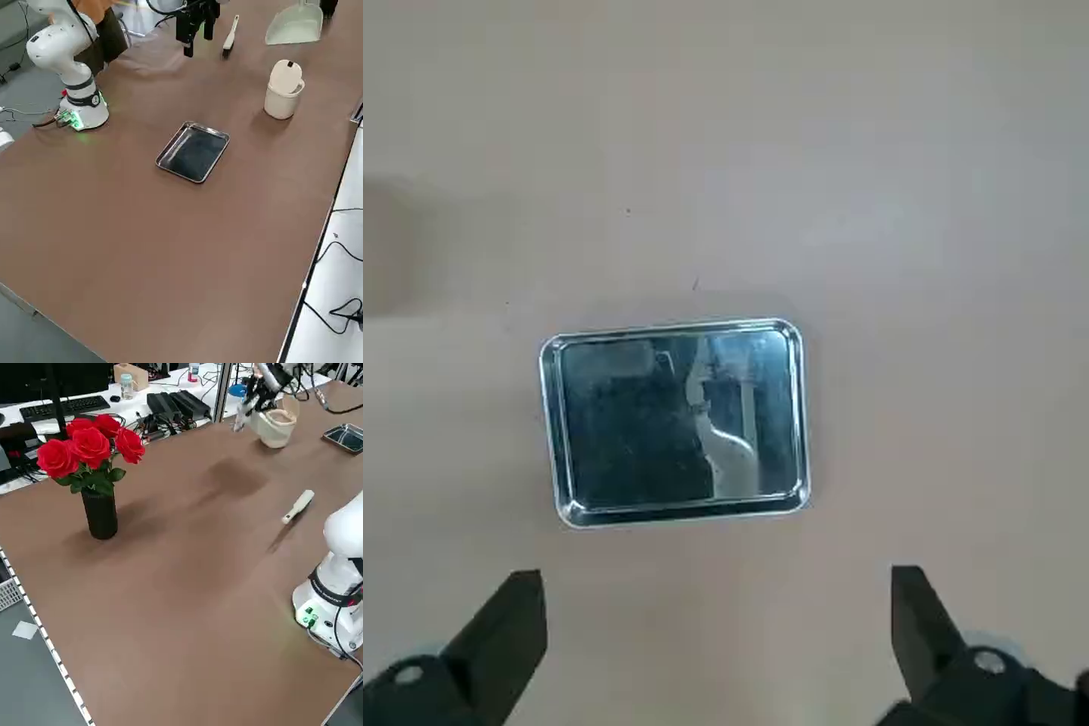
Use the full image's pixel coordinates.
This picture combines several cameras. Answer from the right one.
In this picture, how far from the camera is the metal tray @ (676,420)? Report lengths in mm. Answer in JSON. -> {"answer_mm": 616}
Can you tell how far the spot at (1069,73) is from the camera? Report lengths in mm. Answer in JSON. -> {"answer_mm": 569}
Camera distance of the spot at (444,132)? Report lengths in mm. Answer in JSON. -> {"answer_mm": 595}
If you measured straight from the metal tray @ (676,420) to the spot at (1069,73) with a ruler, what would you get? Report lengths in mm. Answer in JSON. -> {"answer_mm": 530}
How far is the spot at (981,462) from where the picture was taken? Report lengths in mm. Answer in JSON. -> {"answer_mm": 618}
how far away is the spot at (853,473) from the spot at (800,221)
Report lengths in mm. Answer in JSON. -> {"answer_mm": 270}
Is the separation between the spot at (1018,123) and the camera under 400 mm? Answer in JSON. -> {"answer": false}
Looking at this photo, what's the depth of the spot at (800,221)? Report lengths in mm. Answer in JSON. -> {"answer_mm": 595}
